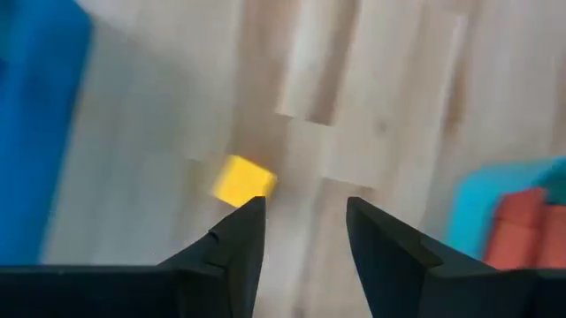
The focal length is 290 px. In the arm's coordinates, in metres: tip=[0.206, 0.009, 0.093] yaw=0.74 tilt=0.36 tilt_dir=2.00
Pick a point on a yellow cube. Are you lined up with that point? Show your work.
Yellow cube: pixel (246, 181)
Where the gripper would land: (282, 184)
Offset right in the picture ≈ -0.026 m
Offset up in the picture ≈ 0.005 m
Picture right, in the arm's axes = (cos(yaw), sin(yaw)) = (cos(0.74), sin(0.74)) = (0.738, 0.674)
Picture up, in the arm's axes = (-sin(yaw), cos(yaw)) = (-0.674, 0.738)
Move = offset right × picture right + offset up × picture up = -0.026 × (0.738, 0.674) + 0.005 × (-0.674, 0.738) = (-0.023, -0.014) m
Goal = tip + move = (0.206, 0.009) + (-0.023, -0.014) = (0.183, -0.005) m
Distance to move = √((-0.023)² + (-0.014)²) = 0.027 m
Lined up (within 0.02 m)? 0.027 ≥ 0.02, so no
